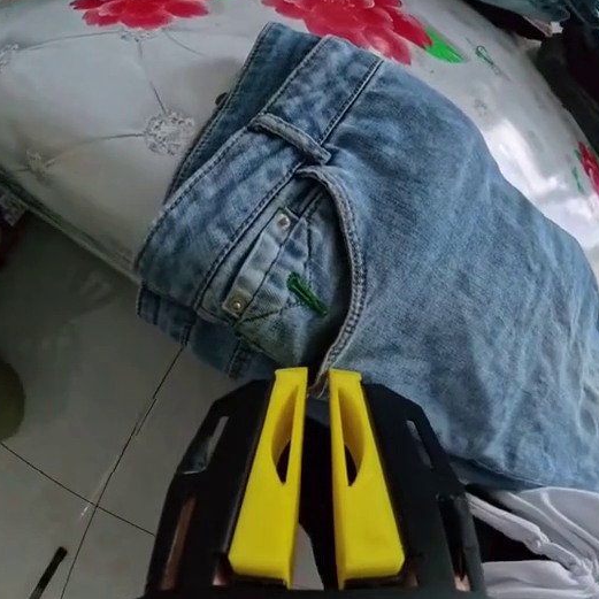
- the spot at (551, 442) or the spot at (177, 268) farther away: the spot at (551, 442)
- how much farther the spot at (521, 406) is than the spot at (377, 277): 5 cm
- proximity winner the spot at (207, 505) vs the spot at (199, 93): the spot at (207, 505)
- the spot at (375, 279) depth: 21 cm
- the spot at (177, 268) / the spot at (377, 277) distance: 13 cm
- 3D distance between the spot at (375, 279) and the spot at (207, 505): 17 cm
